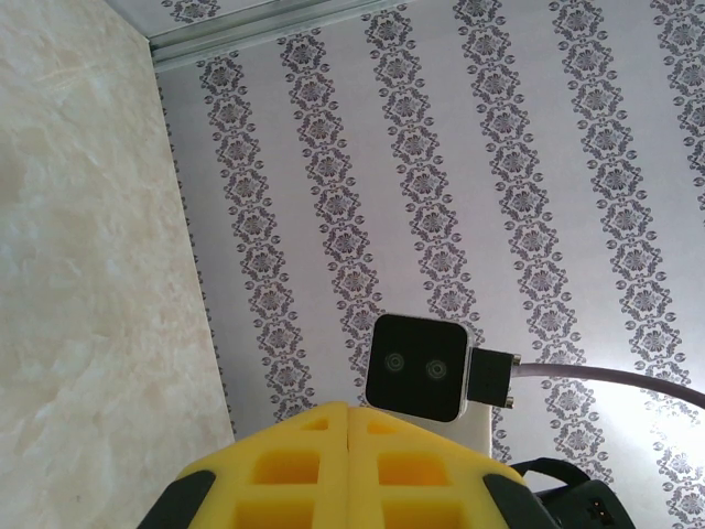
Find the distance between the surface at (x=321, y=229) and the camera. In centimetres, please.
66.2 cm

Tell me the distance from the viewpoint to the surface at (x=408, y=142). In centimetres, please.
65.0 cm

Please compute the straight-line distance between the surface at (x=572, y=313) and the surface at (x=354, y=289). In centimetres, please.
32.0 cm

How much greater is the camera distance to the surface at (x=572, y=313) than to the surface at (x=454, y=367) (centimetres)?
44.7 cm

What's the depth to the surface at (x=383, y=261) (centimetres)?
65.2 cm

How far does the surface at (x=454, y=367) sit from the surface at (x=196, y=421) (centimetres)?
40.9 cm

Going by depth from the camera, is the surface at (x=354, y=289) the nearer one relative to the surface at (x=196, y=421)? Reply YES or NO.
NO

